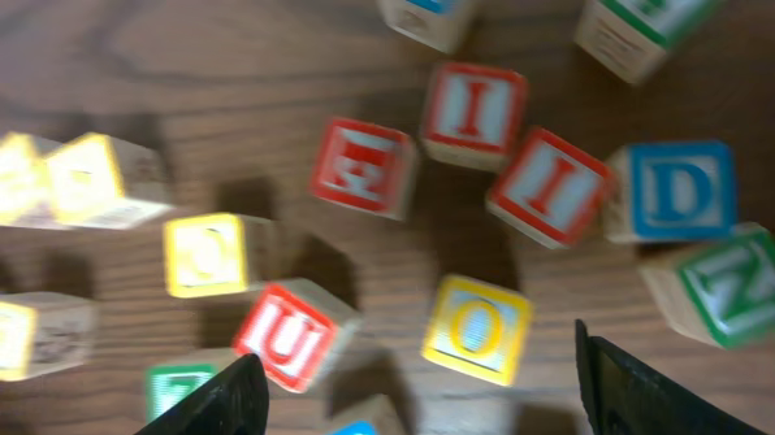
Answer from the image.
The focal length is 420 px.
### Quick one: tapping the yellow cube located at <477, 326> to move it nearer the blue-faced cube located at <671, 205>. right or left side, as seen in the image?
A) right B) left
B) left

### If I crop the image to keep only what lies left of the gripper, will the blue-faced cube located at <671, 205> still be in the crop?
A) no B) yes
A) no

